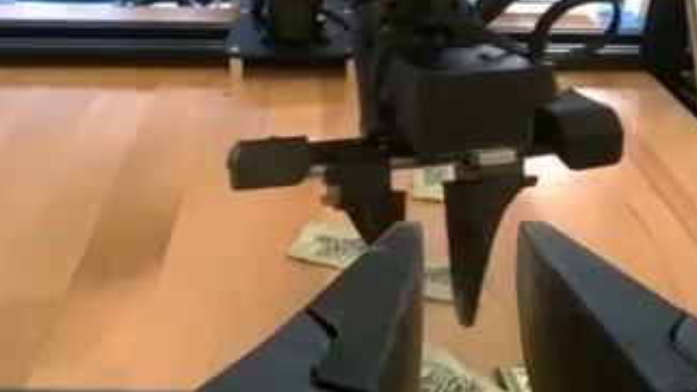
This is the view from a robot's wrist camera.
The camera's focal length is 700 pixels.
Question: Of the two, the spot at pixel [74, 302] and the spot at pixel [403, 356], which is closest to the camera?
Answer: The spot at pixel [403, 356].

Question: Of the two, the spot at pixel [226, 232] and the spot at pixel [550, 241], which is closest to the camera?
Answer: The spot at pixel [550, 241].

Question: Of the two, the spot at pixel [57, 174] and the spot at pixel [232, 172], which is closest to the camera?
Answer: The spot at pixel [232, 172].

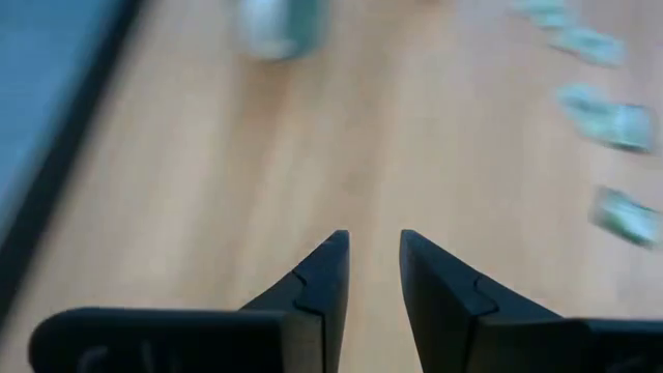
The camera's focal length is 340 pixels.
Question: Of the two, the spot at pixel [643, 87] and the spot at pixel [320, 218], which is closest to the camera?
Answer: The spot at pixel [320, 218].

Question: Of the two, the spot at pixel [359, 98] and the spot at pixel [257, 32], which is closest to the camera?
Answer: The spot at pixel [257, 32].

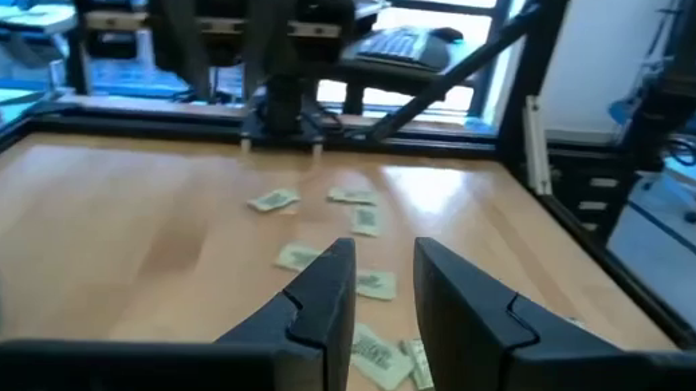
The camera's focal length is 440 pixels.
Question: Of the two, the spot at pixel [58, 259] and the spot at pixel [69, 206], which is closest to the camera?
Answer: The spot at pixel [58, 259].

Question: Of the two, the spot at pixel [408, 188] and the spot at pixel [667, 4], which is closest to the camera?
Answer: The spot at pixel [408, 188].

